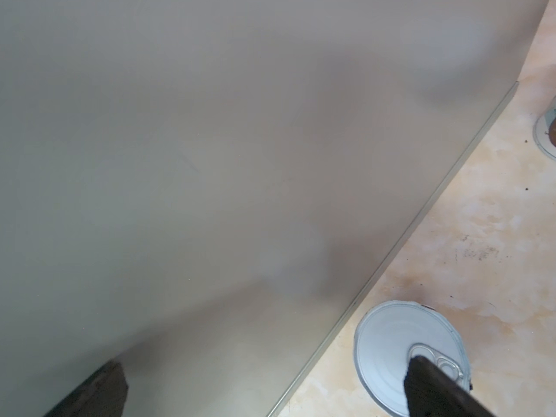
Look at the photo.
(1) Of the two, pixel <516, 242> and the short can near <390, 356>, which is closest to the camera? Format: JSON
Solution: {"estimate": "short can near <390, 356>"}
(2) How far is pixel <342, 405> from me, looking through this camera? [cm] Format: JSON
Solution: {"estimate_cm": 26.3}
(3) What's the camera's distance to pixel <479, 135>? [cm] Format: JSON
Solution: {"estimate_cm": 30.9}
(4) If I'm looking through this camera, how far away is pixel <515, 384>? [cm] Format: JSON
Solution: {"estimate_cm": 23.4}
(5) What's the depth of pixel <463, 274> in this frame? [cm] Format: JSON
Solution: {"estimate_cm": 27.5}
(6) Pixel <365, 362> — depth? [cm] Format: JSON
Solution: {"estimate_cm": 21.9}
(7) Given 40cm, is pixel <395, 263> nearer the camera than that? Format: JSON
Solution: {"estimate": true}
